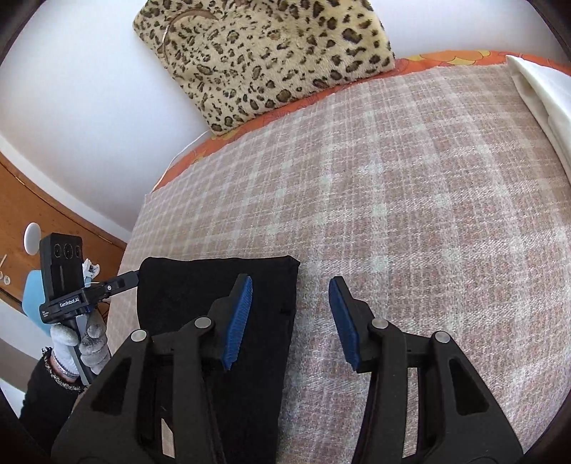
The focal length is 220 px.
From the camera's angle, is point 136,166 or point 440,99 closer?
point 440,99

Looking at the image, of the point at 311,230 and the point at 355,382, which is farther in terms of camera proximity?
the point at 311,230

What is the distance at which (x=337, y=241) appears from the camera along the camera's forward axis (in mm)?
155

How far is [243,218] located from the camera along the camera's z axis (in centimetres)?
23.1

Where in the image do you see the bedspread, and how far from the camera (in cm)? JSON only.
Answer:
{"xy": [410, 200], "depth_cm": 13.6}

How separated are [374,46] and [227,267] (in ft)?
1.033

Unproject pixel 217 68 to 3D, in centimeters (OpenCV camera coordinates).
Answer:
(-11.8, -26.5, 29.0)

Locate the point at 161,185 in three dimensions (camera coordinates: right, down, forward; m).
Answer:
(-0.351, -0.111, 0.538)

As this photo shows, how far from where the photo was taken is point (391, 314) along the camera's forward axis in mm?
112

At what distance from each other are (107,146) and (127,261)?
494 mm

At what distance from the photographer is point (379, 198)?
151 millimetres

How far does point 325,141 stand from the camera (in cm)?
21.4

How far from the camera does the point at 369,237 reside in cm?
14.3

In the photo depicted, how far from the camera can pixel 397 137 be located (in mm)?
166

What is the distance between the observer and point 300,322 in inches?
5.57

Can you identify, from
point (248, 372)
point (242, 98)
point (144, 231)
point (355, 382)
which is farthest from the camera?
point (144, 231)

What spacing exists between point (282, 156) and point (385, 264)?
0.170 metres

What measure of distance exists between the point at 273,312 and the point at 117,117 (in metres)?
0.718

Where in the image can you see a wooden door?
(43, 221)
